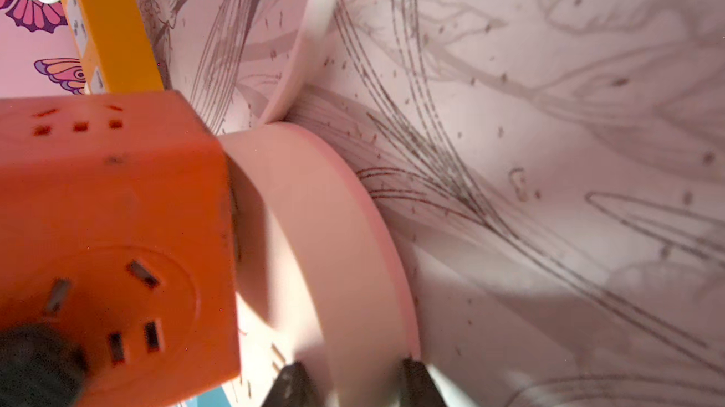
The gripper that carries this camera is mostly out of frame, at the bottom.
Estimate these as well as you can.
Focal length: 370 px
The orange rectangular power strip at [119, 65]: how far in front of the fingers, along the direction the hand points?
6.5 inches
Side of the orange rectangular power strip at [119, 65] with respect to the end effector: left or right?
left
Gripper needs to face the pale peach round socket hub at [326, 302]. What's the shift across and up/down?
0.3 inches left, 1.0 inches up
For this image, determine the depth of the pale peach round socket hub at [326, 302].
3.4 inches
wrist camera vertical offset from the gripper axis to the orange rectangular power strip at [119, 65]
1.6 inches up
